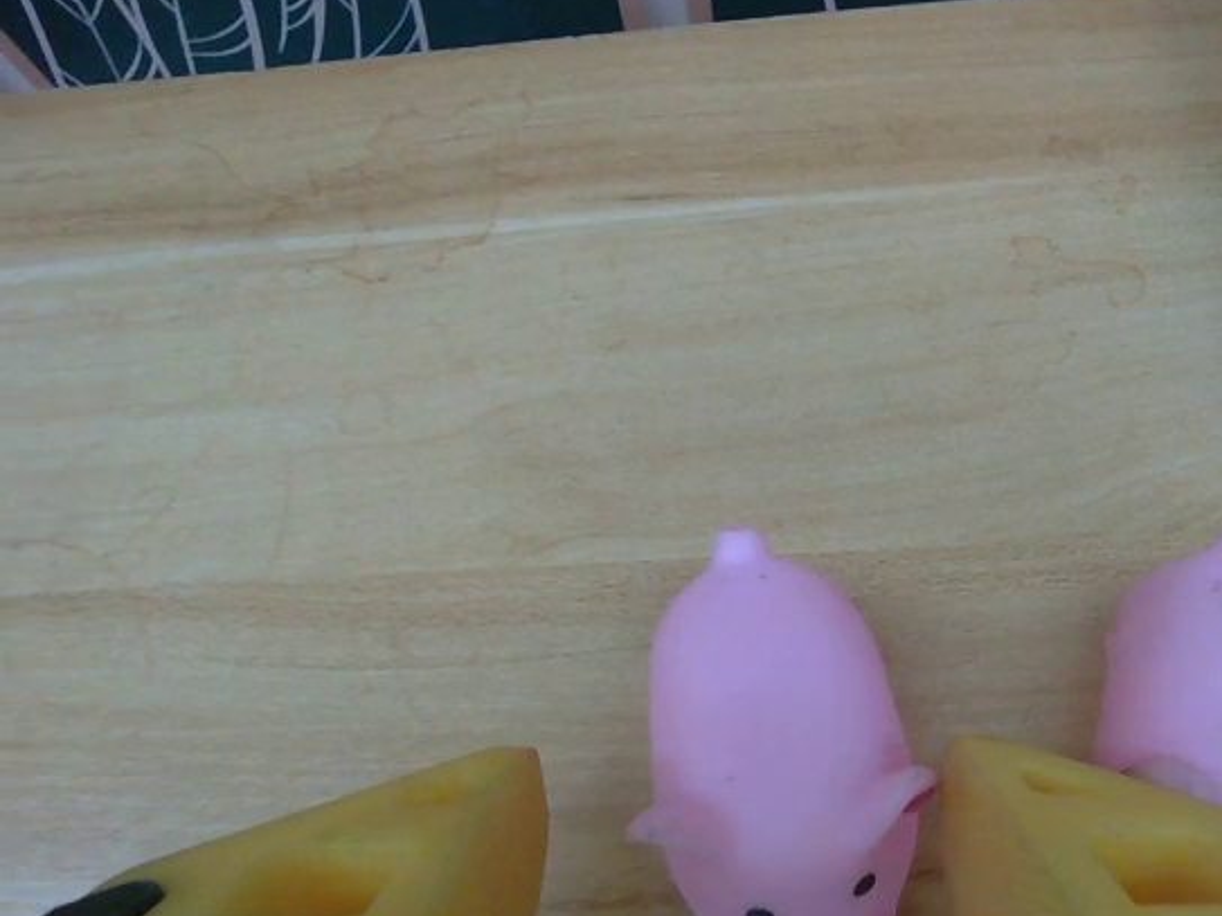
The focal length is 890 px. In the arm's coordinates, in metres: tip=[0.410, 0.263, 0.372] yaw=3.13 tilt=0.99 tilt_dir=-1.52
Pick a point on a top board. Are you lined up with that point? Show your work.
Top board: at (676, 250)
Where the gripper would land if lowered straight down: (739, 790)
Offset right in the image: about -0.012 m
Offset up in the image: about 0.098 m
Image right, in the arm's axes = (cos(yaw), sin(yaw)) = (cos(3.13), sin(3.13)) = (-1.000, 0.012)
Image up, in the arm's axes = (-sin(yaw), cos(yaw)) = (-0.012, -1.000)
Move = offset right * image right + offset up * image up = -0.012 * (-1.000, 0.012) + 0.098 * (-0.012, -1.000) = (0.011, -0.098) m
Goal = tip + move = (0.410, 0.263) + (0.011, -0.098) = (0.421, 0.165) m
Length of the move = sqrt(0.011^2 + (-0.098)^2) = 0.099 m
Lined up (within 0.02 m)? 0.099 >= 0.02, so no
